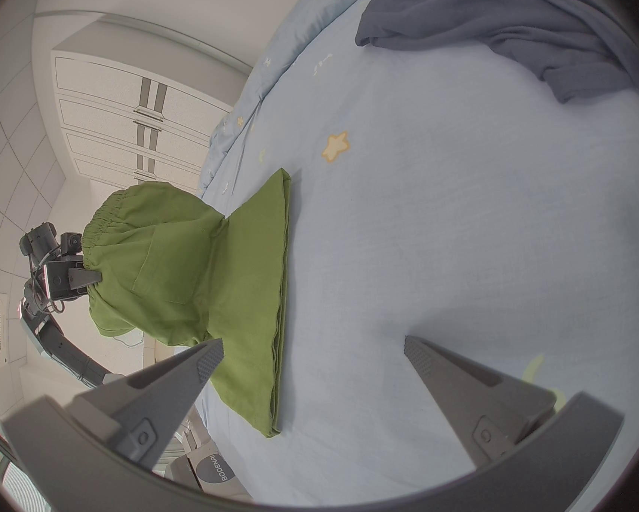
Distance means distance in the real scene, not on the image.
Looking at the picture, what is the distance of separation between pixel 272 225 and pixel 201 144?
1572 millimetres

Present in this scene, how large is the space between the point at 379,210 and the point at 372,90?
0.133m

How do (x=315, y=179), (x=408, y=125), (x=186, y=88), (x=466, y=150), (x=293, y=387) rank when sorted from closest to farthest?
(x=466, y=150), (x=408, y=125), (x=293, y=387), (x=315, y=179), (x=186, y=88)

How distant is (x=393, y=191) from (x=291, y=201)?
122 millimetres

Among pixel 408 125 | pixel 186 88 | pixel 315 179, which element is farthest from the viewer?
pixel 186 88

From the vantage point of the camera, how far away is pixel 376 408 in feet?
0.306

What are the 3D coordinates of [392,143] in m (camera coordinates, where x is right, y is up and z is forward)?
(0.054, 0.081, 0.124)

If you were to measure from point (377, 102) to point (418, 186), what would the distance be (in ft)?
0.332

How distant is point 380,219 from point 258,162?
0.309 metres

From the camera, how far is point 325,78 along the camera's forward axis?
8.72 inches

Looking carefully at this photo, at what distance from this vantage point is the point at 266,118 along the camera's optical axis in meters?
0.396

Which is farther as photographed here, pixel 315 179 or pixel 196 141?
pixel 196 141

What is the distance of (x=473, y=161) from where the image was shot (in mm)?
82

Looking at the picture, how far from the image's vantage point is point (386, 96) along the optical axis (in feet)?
0.441

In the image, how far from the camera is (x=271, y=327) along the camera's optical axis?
0.169m

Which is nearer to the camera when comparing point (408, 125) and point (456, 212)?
point (456, 212)

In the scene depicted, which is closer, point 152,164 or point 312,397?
point 312,397

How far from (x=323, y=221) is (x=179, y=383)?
0.144 m

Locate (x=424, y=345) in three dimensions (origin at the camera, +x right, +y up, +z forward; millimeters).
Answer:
(45, -38, 74)

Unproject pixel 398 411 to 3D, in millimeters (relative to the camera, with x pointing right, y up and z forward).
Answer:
(43, -84, 85)

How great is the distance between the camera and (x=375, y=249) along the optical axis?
120 mm

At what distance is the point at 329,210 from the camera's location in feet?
0.523

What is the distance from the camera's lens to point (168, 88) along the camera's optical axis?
724 millimetres
